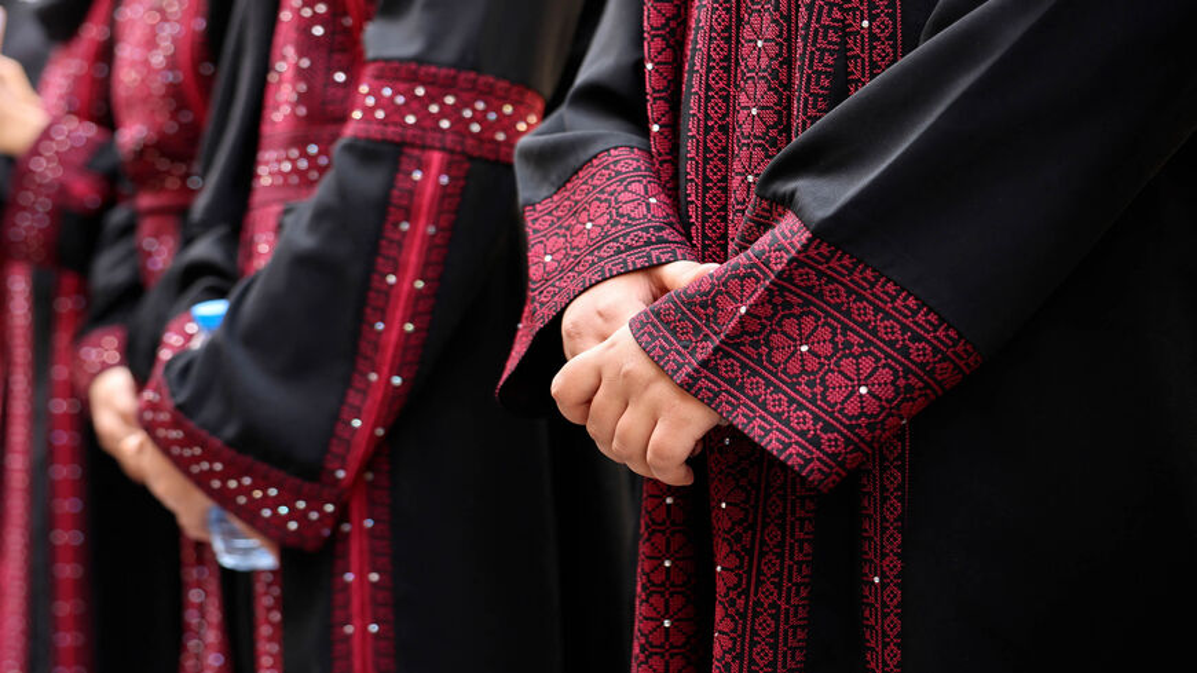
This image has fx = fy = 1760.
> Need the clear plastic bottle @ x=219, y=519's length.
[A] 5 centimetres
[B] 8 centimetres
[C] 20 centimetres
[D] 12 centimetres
C
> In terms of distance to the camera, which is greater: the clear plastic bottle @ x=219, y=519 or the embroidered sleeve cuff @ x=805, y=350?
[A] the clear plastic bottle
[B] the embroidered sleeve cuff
A
